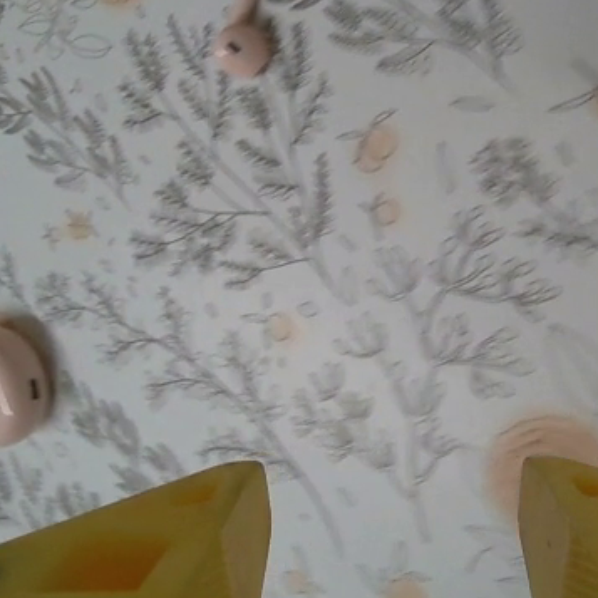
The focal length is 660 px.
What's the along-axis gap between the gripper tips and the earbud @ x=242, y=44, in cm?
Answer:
That'd be 13.5 cm.
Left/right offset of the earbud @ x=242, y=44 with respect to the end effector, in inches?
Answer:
Roughly 1.7 in to the left.
